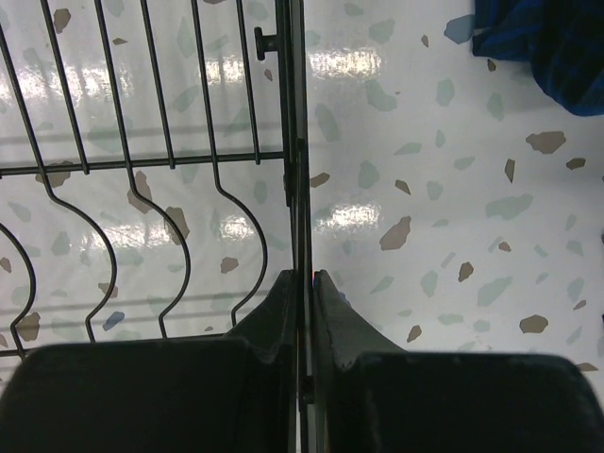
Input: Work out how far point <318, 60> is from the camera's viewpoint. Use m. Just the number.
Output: 0.166
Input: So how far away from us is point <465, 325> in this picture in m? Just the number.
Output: 0.227
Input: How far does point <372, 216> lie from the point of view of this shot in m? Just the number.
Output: 0.196
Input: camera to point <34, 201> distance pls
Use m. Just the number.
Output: 0.179
